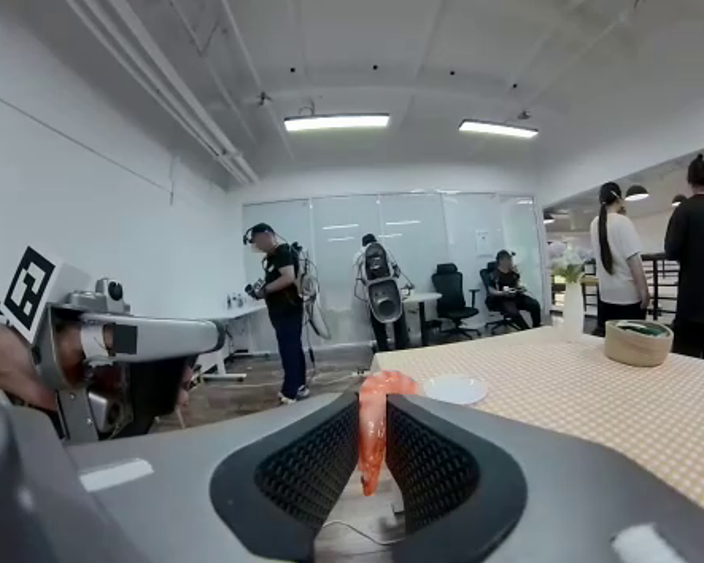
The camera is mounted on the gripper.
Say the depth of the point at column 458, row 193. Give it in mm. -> Somewhere near 3655 mm.
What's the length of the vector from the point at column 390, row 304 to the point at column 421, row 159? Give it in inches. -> It comes to 108.7 in.
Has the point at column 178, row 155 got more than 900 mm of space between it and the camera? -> yes
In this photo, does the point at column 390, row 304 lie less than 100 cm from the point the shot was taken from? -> no
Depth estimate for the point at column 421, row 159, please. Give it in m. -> Roughly 3.634 m.
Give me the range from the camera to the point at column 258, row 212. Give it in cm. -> The camera is 348.8 cm from the point at column 258, row 212.
